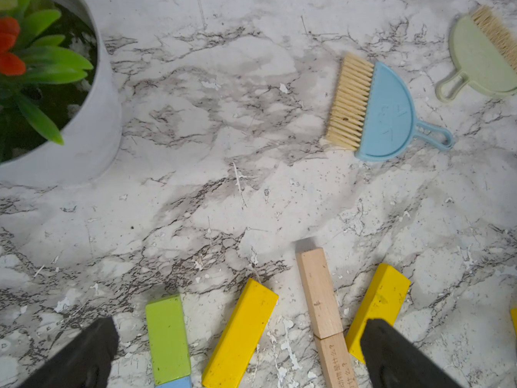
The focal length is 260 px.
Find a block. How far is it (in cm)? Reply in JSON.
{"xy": [224, 371], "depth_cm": 22.3}
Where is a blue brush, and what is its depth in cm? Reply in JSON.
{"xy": [373, 121], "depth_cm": 30.5}
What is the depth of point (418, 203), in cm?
30.3
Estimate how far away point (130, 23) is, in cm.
28.6
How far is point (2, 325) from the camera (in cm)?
21.5
